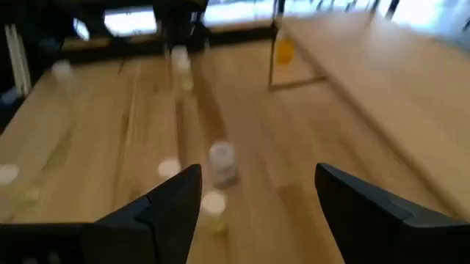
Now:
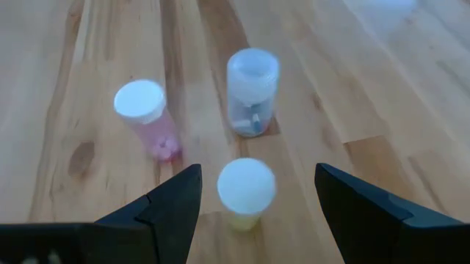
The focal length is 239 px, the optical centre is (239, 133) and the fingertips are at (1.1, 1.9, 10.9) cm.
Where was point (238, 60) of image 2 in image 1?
[214, 148]
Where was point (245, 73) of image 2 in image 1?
[217, 154]
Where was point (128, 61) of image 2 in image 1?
[157, 145]
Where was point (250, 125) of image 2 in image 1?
[222, 180]
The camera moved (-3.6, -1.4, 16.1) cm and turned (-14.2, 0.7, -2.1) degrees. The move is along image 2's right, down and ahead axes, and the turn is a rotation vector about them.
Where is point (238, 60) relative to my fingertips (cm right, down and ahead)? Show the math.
In image 1: (214, 148)
Lens distortion: small
Without the rotation = (214, 148) rotated by (14.2, -0.7, 2.1) degrees = (211, 87)
Disparity in x = 211 - 238 = -27 px
Pixels from centre = 211 - 239 = -28 px
Depth = (focal length · move right - pixels from centre · move ahead) / disparity = (239 · (-3.6) - (-28) · 16.1) / (-27) = (-860.4 - (-450.8)) / (-27) = -409.6 / (-27) = 15.2 cm
Right of the camera = (x - centre x) · depth / focal length = (238 - 239) · 15.2 / 239 = -0.1 cm
Down from the camera = (y - centre y) · depth / focal length = (60 - 133) · 15.2 / 239 = -4.6 cm
From the fingertips = (right, down, depth) - fingertips = (-0.1, -4.6, 15.2) - (1.1, 1.9, 10.9) = (-1.2, -6.5, 4.3) cm
Would the fingertips close on that exact spot? no
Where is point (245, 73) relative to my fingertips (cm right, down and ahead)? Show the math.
In image 1: (217, 154)
Lens distortion: small
Without the rotation = (217, 154) rotated by (14.2, -0.7, 2.1) degrees = (214, 93)
Disparity in x = 214 - 245 = -31 px
Pixels from centre = 214 - 239 = -25 px
Depth = (focal length · move right - pixels from centre · move ahead) / disparity = (239 · (-3.6) - (-25) · 16.1) / (-31) = (-860.4 - (-402.5)) / (-31) = -457.9 / (-31) = 14.8 cm
Right of the camera = (x - centre x) · depth / focal length = (245 - 239) · 14.8 / 239 = 0.4 cm
Down from the camera = (y - centre y) · depth / focal length = (73 - 133) · 14.8 / 239 = -3.7 cm
From the fingertips = (right, down, depth) - fingertips = (0.4, -3.7, 14.8) - (1.1, 1.9, 10.9) = (-0.7, -5.6, 3.9) cm
Would the fingertips close on that exact spot? no
